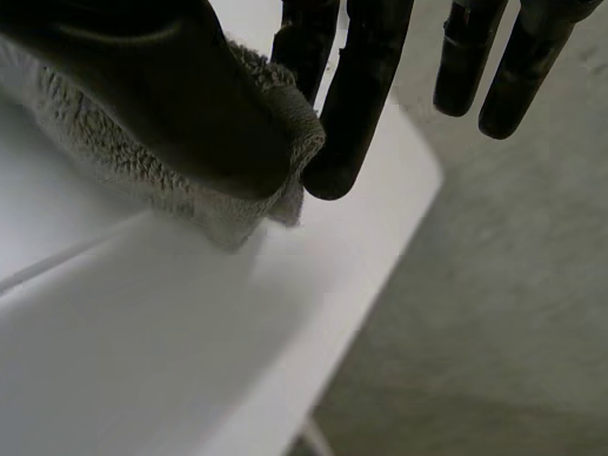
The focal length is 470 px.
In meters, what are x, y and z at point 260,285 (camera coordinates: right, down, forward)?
(-0.025, 0.033, 0.267)

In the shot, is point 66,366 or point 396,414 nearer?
point 66,366

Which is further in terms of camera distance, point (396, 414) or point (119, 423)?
point (396, 414)

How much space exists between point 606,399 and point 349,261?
55.5cm

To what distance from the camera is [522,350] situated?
681 mm

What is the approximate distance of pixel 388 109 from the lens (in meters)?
0.580

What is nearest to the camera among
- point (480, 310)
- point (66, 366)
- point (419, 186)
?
point (66, 366)

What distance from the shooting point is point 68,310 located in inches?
7.36

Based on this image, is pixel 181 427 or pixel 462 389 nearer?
pixel 181 427

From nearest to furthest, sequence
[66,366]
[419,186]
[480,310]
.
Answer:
1. [66,366]
2. [419,186]
3. [480,310]

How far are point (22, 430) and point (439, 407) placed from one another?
0.745 meters

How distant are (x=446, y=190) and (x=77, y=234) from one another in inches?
21.02

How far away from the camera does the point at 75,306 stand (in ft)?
0.621

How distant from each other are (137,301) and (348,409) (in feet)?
2.496

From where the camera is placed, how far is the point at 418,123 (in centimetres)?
62.5

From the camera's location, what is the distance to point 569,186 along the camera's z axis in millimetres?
573

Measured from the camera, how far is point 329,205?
1.189 feet

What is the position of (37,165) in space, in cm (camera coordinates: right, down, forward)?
(-11.4, -2.7, 20.1)

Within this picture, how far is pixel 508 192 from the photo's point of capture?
0.607 m

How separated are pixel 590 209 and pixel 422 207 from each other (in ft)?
0.783

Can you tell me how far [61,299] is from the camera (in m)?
0.186

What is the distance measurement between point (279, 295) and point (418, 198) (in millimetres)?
286

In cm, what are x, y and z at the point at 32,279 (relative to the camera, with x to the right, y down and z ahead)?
(-10.5, 2.0, 18.2)
